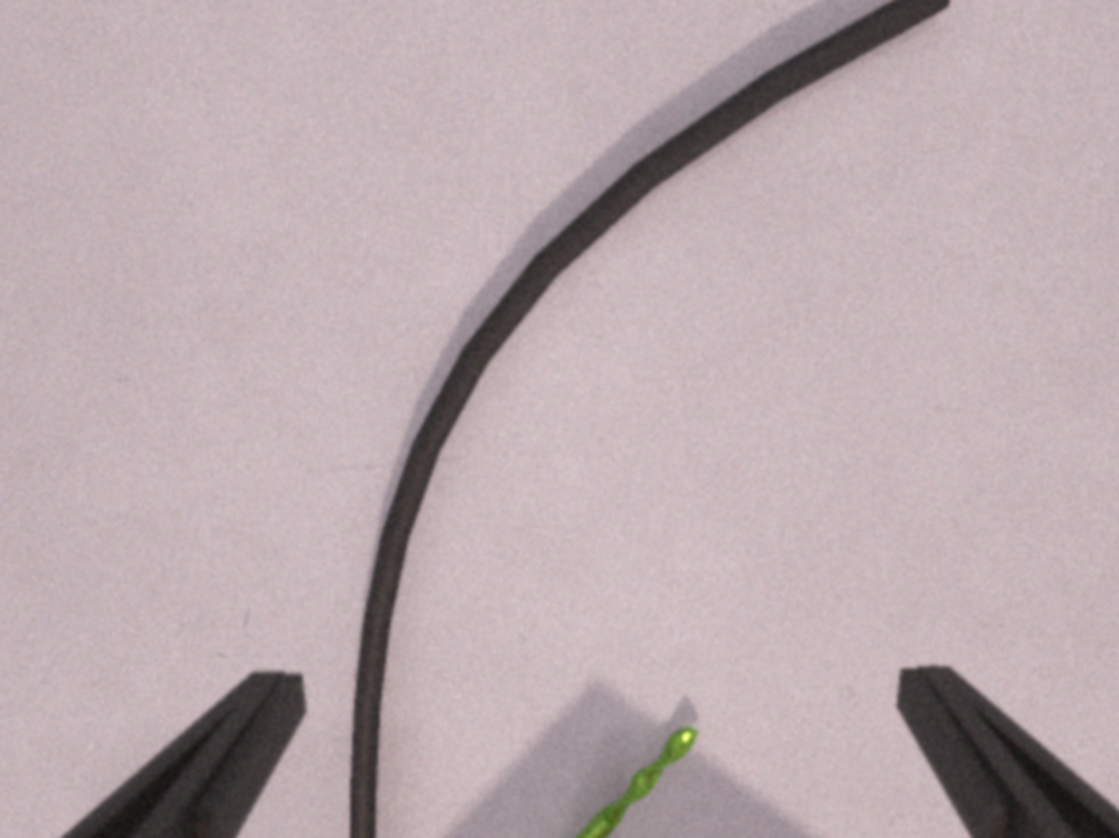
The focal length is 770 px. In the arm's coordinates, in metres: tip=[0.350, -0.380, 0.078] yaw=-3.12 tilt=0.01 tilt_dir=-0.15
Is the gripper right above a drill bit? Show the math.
Drill bit: at (614, 812)
Where the gripper would land: (605, 434)
Gap right in the picture ~ 0.002 m
Gap up in the picture ~ -0.096 m
Picture right, in the arm's axes = (cos(yaw), sin(yaw)) = (cos(-3.12), sin(-3.12)) = (-1.000, -0.022)
Picture up, in the arm's axes = (-sin(yaw), cos(yaw)) = (0.022, -1.000)
Move = gap right * picture right + gap up * picture up = 0.002 * (-1.000, -0.022) + (-0.096) * (0.022, -1.000) = (-0.004, 0.096) m
New position = tip + move = (0.350, -0.380) + (-0.004, 0.096) = (0.346, -0.284) m
Length of the move = sqrt((-0.004)**2 + 0.096**2) = 0.096 m
Lined up (within 0.02 m)? 0.096 >= 0.02, so no
